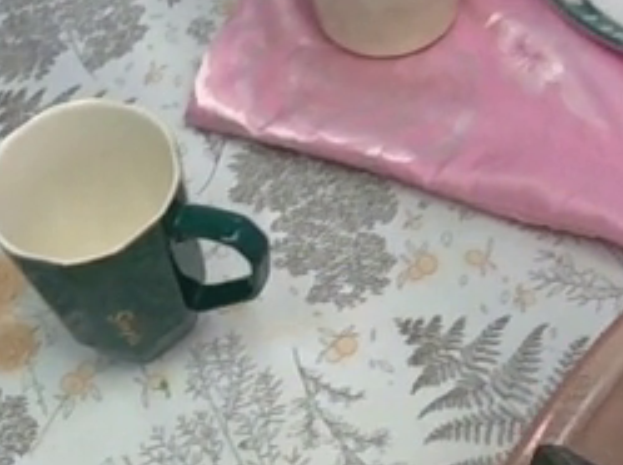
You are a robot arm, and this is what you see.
(1) Suppose the arm on whichever side of the frame is closer handles the dark mug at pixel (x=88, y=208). Is that the right-side arm?
Solution: No
(2) If the dark mug were pushed to the right in the image, would it end up nearer the photo's centre?
Solution: Yes
